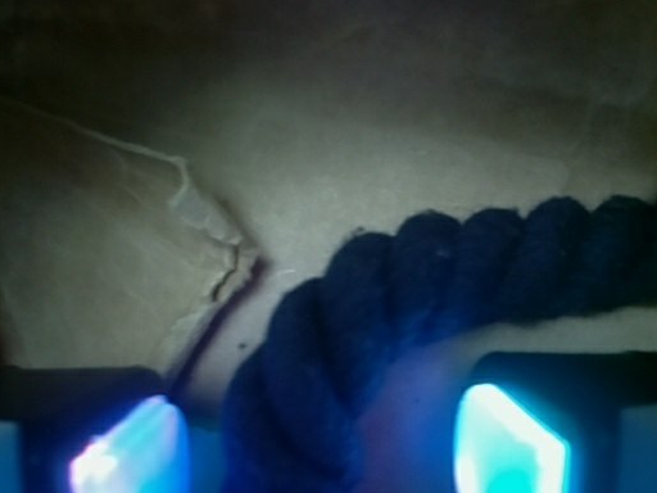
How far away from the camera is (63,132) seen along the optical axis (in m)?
0.075

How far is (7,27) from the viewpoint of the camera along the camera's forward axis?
0.068m

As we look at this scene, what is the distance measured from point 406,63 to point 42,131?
68mm

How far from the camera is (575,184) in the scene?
0.069m

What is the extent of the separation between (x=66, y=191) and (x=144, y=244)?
0.019 metres

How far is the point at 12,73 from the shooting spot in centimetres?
7.3

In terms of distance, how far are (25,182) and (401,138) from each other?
7.0 cm

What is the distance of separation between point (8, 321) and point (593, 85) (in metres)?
0.111

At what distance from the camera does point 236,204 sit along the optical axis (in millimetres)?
71

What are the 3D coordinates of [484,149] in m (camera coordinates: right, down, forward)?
(0.025, -0.016, 0.070)

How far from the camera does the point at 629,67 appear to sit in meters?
0.065

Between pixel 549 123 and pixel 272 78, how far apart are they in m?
0.046

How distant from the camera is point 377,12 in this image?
6.6cm

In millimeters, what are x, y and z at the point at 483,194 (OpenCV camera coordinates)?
(25, -8, 69)

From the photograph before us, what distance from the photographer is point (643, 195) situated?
0.220 ft

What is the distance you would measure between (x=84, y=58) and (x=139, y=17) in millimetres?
13

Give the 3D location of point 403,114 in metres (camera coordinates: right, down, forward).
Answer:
(0.012, -0.021, 0.070)

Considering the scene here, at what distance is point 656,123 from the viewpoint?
0.217 feet
